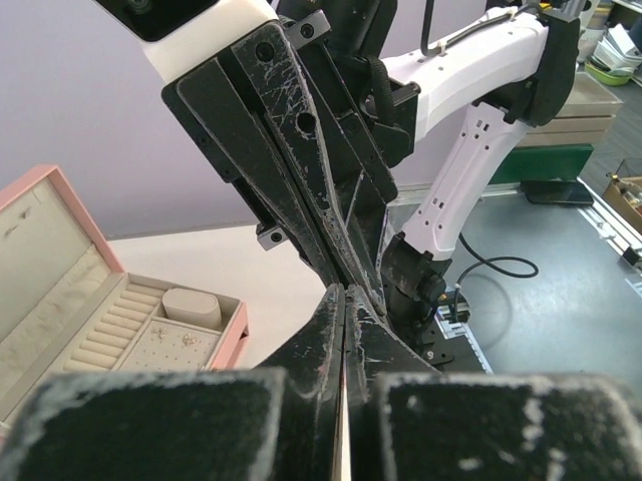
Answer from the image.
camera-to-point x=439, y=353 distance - 61 centimeters
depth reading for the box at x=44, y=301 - 50 centimeters
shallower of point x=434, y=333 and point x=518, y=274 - point x=434, y=333
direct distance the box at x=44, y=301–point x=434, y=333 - 50 centimeters
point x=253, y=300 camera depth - 68 centimeters
